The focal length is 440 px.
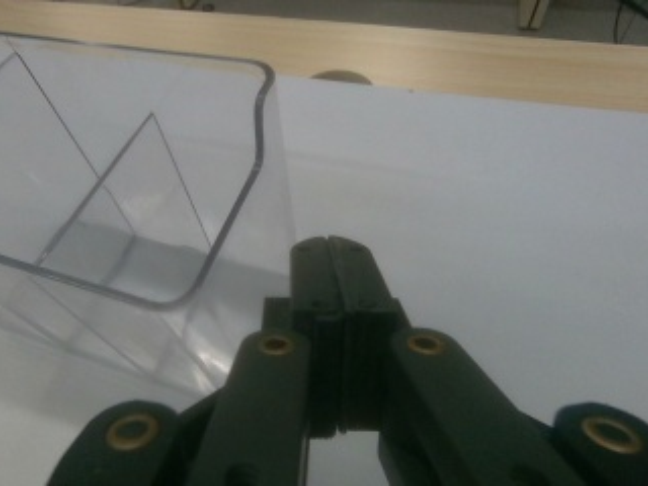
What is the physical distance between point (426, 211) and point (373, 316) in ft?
0.45

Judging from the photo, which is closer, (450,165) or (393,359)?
(393,359)

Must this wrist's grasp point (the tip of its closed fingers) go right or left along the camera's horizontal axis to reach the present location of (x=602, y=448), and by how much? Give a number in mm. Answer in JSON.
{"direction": "right", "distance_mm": 34}

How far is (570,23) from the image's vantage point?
1.44 m

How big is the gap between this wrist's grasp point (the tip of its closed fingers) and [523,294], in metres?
0.11

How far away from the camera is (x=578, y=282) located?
0.18 meters

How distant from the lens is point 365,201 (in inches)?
8.35

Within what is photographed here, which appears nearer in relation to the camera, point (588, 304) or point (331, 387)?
point (331, 387)

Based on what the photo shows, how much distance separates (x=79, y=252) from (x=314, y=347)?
15.9cm

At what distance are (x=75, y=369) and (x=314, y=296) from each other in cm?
13.7

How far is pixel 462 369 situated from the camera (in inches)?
2.59

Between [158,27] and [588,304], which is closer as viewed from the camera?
[588,304]

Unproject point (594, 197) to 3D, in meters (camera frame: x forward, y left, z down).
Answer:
(0.207, -0.121, -0.020)

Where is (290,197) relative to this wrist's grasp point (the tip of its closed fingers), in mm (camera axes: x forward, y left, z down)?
(101, 16, -29)

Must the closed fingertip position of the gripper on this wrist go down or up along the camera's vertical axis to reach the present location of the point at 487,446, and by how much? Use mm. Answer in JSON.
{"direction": "down", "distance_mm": 17}

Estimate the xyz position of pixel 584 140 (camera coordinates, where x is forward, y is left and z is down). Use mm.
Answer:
(228, -128, -51)

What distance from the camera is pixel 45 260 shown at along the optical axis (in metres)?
0.19

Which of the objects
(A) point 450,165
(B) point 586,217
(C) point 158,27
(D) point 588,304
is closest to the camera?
(D) point 588,304

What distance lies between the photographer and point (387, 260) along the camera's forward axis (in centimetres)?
19.3

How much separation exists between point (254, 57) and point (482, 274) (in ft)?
0.77

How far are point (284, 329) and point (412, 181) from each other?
153 mm

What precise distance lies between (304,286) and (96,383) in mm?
126

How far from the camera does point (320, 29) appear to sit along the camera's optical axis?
0.34 m

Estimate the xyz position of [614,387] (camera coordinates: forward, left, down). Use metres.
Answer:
(0.160, -0.100, 0.050)

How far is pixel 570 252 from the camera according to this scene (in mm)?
192

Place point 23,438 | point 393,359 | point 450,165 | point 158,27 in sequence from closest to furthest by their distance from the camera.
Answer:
point 393,359 → point 23,438 → point 450,165 → point 158,27

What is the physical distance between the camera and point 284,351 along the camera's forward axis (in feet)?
0.23
